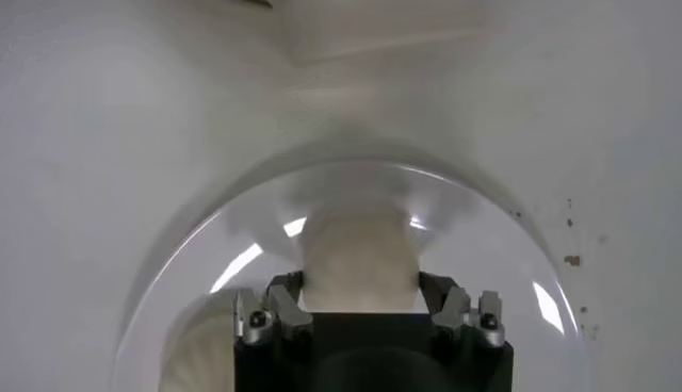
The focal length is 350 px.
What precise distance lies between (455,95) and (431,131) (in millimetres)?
34

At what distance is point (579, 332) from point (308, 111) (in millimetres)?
260

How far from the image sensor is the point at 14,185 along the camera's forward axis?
0.23m

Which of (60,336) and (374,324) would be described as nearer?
(374,324)

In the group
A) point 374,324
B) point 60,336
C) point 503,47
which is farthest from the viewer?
point 503,47

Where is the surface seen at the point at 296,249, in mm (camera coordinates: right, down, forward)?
(-32, 33, 238)

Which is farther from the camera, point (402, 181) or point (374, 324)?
point (402, 181)

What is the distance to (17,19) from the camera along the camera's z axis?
0.764 feet

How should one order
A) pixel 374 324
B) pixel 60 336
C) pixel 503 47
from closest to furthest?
pixel 374 324 → pixel 60 336 → pixel 503 47

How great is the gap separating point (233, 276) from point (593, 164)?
28.2 centimetres

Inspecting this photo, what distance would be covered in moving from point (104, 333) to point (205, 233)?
9.8cm

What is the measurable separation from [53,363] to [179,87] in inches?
7.78

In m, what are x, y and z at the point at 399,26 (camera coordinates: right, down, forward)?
(0.040, -0.129, 0.262)

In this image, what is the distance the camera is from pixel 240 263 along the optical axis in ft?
0.75

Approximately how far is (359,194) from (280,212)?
5.4cm

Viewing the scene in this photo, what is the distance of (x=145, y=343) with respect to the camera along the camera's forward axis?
8.48 inches

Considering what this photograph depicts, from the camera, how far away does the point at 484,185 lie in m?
0.27

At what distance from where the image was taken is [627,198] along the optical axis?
27.8 cm

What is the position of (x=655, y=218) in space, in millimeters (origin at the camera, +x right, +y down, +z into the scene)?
(249, 15, 280)

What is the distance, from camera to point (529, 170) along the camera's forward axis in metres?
0.27

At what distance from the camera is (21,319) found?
0.23 meters

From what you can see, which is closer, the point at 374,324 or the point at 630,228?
the point at 374,324

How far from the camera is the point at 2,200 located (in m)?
0.23
